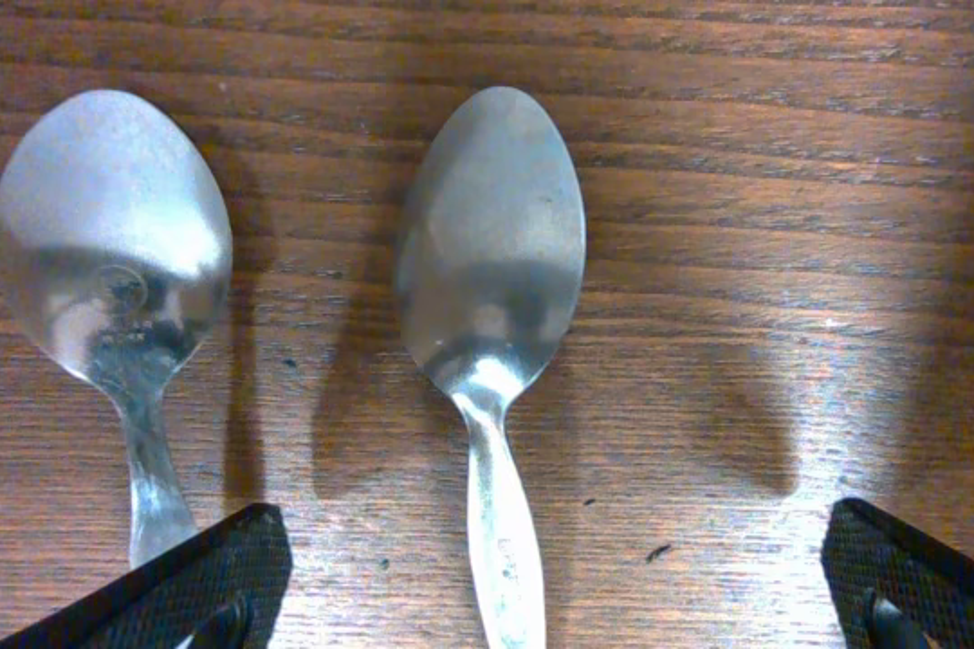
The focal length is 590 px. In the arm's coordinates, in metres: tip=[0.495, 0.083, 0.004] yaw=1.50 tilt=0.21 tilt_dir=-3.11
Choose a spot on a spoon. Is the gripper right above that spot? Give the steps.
Spoon: pixel (109, 224)
Spot straight below the gripper: (557, 502)
Gap right in the picture ~ -0.061 m
Gap up in the picture ~ 0.050 m
Picture right, in the arm's axes = (cos(yaw), sin(yaw)) = (cos(1.50), sin(1.50)) = (0.071, 0.997)
Picture up, in the arm's axes = (-sin(yaw), cos(yaw)) = (-0.997, 0.071)
Move = gap right * picture right + gap up * picture up = -0.061 * (0.071, 0.997) + 0.050 * (-0.997, 0.071) = (-0.054, -0.057) m
New position = tip + move = (0.495, 0.083) + (-0.054, -0.057) = (0.441, 0.026) m
Length of the move = sqrt((-0.054)**2 + (-0.057)**2) = 0.079 m
Lined up (within 0.02 m)? 0.079 >= 0.02, so no
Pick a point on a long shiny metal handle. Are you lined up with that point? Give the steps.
Long shiny metal handle: pixel (500, 530)
Spot straight below the gripper: (557, 502)
Gap right in the picture ~ -0.008 m
Gap up in the picture ~ 0.001 m
Picture right, in the arm's axes = (cos(yaw), sin(yaw)) = (cos(1.50), sin(1.50)) = (0.071, 0.997)
Picture up, in the arm's axes = (-sin(yaw), cos(yaw)) = (-0.997, 0.071)
Move = gap right * picture right + gap up * picture up = -0.008 * (0.071, 0.997) + 0.001 * (-0.997, 0.071) = (-0.002, -0.008) m
New position = tip + move = (0.495, 0.083) + (-0.002, -0.008) = (0.493, 0.075) m
Length of the move = sqrt((-0.002)**2 + (-0.008)**2) = 0.008 m
Lined up (within 0.02 m)? 0.008 < 0.02, so yes
